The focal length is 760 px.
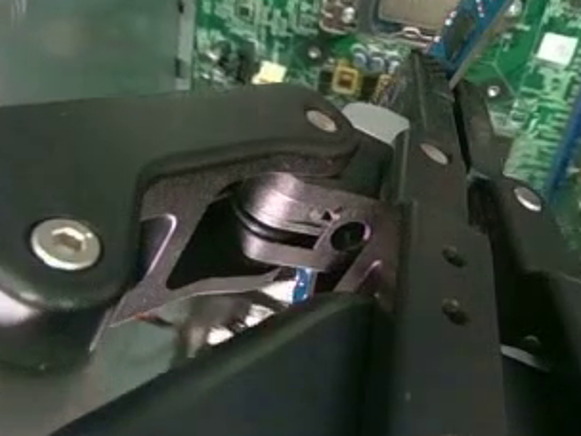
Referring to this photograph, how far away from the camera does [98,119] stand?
0.093 meters

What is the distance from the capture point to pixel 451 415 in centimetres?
7.0

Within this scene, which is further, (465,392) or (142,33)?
(142,33)

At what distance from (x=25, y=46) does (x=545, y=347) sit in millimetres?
140

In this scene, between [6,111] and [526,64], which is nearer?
[6,111]

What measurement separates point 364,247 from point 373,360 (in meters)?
0.039

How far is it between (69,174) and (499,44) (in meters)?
0.242

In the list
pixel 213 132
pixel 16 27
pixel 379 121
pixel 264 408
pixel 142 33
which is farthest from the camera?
pixel 142 33

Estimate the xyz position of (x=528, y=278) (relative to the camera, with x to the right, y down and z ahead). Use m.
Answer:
(0.033, 0.008, 0.104)

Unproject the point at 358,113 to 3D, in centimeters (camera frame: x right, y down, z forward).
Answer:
(1.3, -1.9, 13.7)

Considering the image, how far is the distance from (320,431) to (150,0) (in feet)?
0.755

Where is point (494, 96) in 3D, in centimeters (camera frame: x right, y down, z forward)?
(8.4, -5.0, 30.4)

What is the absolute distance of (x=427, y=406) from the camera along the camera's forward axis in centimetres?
7.0

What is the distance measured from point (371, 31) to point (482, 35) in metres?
0.137

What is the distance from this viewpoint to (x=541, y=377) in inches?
3.59

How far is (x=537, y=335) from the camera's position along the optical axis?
98mm

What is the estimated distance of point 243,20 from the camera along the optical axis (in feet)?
0.997

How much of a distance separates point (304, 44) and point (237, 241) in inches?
8.12

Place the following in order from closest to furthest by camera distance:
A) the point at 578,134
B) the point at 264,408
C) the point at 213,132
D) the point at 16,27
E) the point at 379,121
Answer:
the point at 264,408
the point at 213,132
the point at 379,121
the point at 16,27
the point at 578,134

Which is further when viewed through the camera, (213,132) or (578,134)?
(578,134)

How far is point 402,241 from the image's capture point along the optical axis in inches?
3.65

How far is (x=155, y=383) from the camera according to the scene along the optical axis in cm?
7.1

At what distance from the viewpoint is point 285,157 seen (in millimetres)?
109
